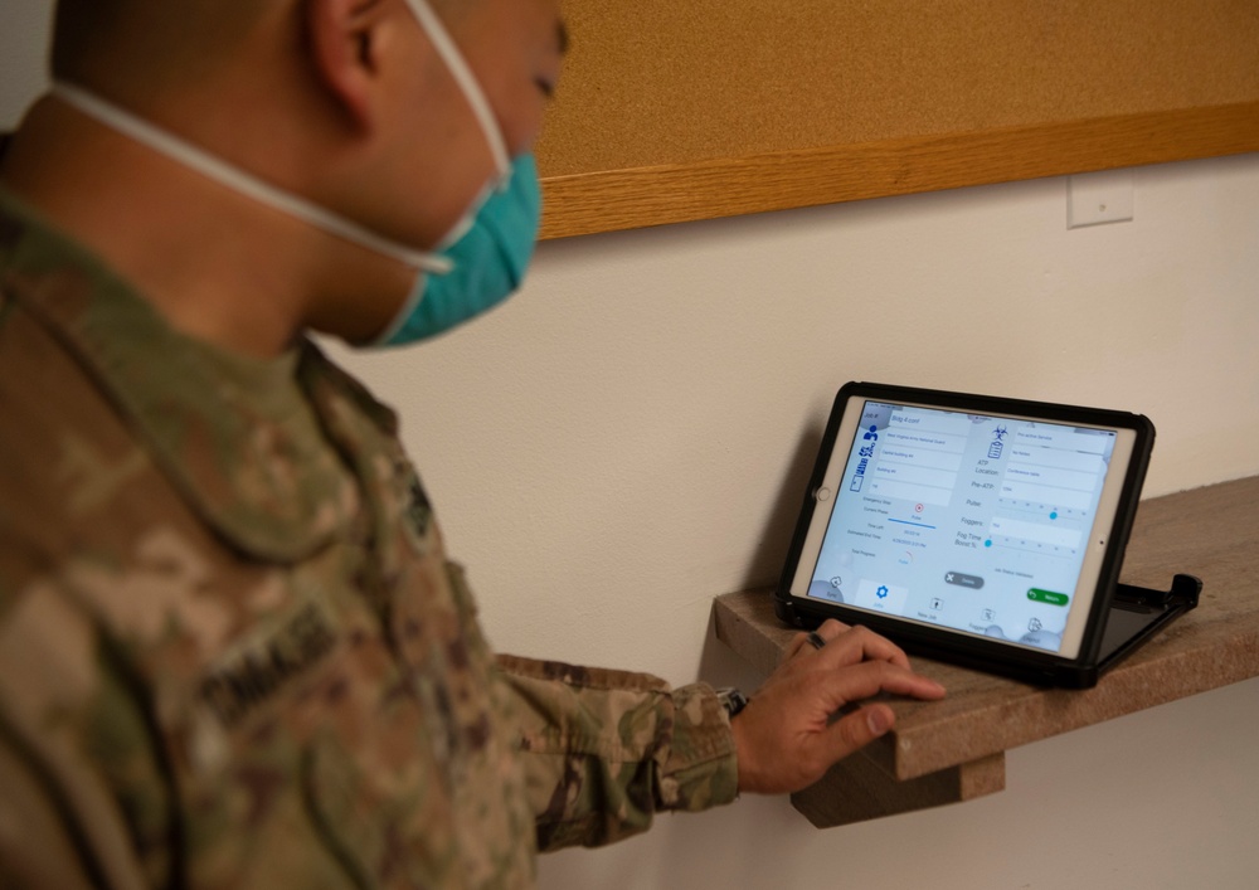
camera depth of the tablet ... 3.9 ft.
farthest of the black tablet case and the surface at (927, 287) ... The surface at (927, 287).
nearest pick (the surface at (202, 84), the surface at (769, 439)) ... The surface at (202, 84).
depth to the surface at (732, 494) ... 4.3 ft.
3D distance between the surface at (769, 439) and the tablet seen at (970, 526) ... 0.7 ft.
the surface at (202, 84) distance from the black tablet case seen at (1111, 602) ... 2.3 ft.
